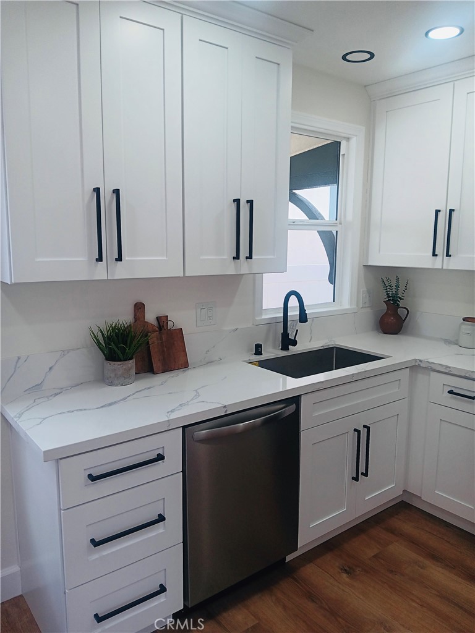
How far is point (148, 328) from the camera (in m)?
2.278
